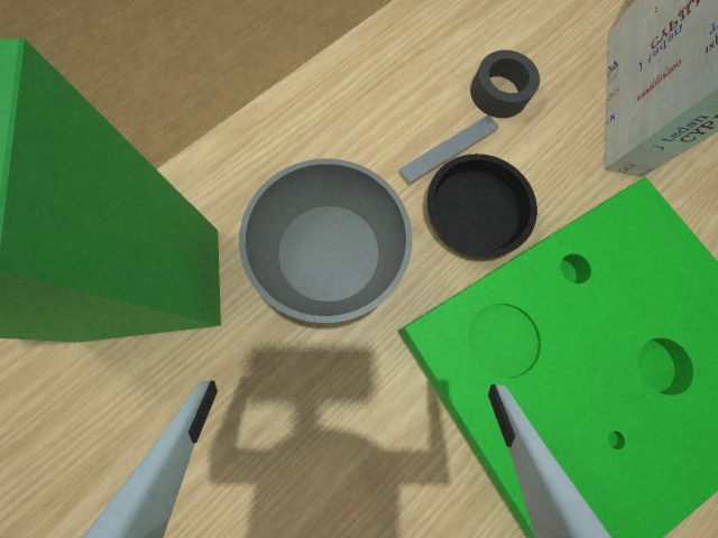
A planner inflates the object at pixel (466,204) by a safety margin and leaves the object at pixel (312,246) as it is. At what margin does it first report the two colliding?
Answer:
~0.03 meters
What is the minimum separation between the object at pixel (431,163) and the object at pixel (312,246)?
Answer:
~0.04 meters
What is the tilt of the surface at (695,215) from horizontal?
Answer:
~0°
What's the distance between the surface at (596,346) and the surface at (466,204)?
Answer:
~0.13 meters
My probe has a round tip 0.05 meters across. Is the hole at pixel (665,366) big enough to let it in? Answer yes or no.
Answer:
No
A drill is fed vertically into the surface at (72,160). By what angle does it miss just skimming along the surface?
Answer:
~0°
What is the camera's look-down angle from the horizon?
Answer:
~76°
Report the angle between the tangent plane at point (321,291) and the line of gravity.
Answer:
~90°
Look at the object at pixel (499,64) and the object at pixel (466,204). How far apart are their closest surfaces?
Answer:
~0.04 meters
